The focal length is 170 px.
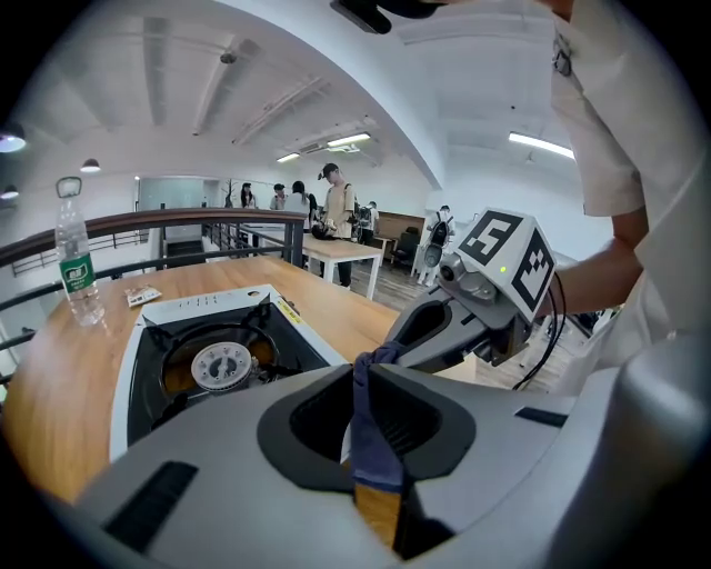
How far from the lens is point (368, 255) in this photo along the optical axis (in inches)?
59.75

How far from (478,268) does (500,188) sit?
13.901ft

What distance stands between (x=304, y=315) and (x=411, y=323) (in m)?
0.298

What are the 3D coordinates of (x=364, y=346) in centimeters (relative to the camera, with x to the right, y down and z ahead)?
(2.0, 12.9, 33.2)

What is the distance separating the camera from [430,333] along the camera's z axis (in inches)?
5.69

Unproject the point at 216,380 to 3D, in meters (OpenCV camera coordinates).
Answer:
(-0.138, 0.096, 0.124)

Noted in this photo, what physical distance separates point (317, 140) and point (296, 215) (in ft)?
14.347

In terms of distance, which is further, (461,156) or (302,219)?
(461,156)

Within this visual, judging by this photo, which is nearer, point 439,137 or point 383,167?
point 439,137

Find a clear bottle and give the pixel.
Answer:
(77,261)

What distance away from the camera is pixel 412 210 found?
386.5 cm

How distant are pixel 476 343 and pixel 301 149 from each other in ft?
17.804

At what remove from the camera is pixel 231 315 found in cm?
21.9

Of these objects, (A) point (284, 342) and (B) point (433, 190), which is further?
(B) point (433, 190)

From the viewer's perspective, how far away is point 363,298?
0.547 meters

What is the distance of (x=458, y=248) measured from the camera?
15.3 centimetres

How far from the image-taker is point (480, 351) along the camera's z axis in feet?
0.483

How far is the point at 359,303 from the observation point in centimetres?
50.6
